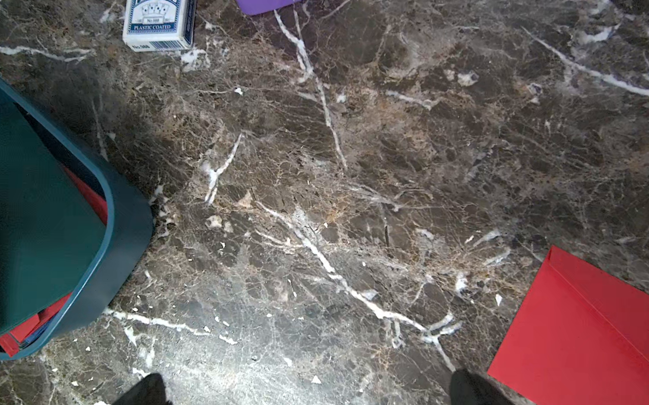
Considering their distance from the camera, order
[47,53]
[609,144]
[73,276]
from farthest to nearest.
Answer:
[47,53] → [609,144] → [73,276]

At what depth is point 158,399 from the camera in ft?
0.266

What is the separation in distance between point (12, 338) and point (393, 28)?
39.9cm

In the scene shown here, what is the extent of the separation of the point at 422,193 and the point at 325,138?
0.322 feet

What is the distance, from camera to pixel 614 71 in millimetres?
258

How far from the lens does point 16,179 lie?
0.247 m

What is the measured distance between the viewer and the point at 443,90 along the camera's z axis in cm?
26.9

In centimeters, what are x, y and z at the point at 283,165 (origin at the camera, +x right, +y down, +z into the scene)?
(-4.0, -3.2, 27.4)

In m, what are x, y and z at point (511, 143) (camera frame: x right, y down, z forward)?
(0.157, -0.046, 0.258)

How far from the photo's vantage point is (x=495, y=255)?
24.6 centimetres

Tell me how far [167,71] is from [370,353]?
1.063 feet

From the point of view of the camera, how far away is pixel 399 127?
269mm

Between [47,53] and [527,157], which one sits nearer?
[527,157]

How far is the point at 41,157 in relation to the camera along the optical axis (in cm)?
26.6

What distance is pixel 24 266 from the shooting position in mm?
211

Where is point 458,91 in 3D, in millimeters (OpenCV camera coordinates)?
(117, -90, 268)

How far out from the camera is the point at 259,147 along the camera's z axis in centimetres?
27.8

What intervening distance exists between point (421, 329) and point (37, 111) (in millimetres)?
362

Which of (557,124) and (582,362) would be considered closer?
(582,362)

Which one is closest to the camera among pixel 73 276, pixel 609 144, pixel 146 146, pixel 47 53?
pixel 73 276

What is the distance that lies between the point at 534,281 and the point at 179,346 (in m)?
0.313

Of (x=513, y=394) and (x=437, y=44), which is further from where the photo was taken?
(x=437, y=44)

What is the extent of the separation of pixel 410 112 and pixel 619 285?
0.672 ft
